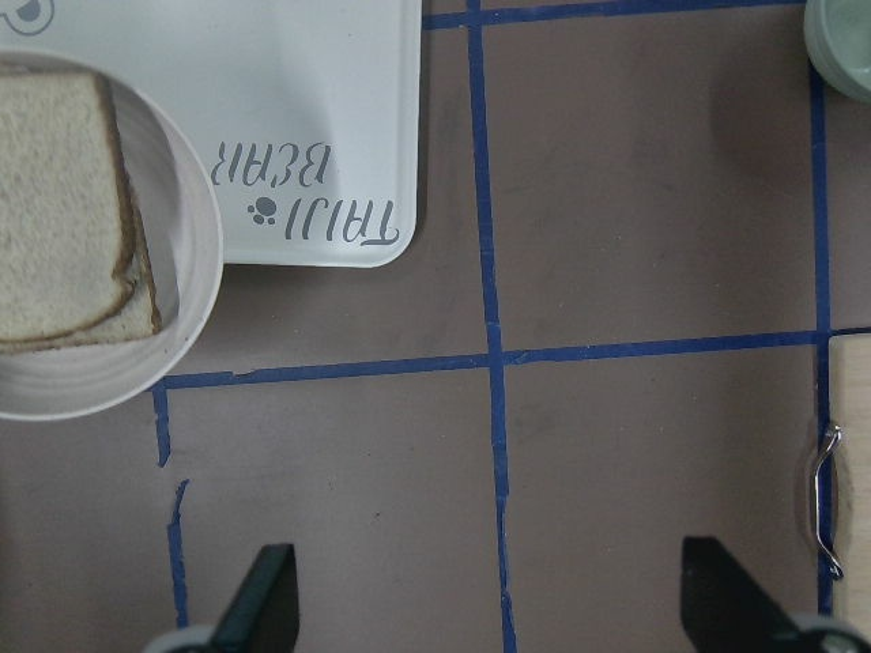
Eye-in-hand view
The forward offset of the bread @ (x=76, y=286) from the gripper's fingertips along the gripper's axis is 17.1 centimetres.
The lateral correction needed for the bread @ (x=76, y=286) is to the left.
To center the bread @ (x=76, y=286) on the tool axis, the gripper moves 19.8 centimetres to the left and 6.0 centimetres up.
